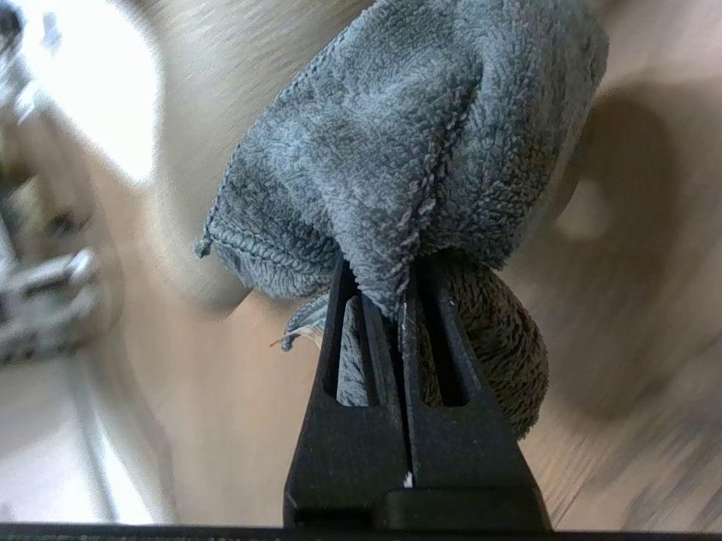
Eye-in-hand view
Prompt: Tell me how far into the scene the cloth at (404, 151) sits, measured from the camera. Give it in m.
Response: 0.098 metres

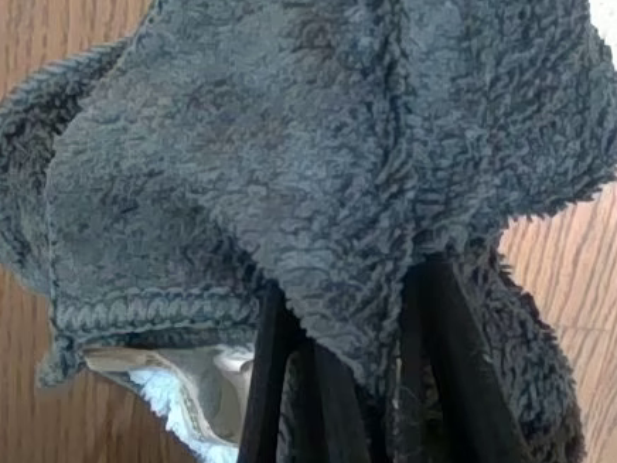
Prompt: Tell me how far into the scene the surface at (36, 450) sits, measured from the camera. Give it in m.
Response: 0.520 metres

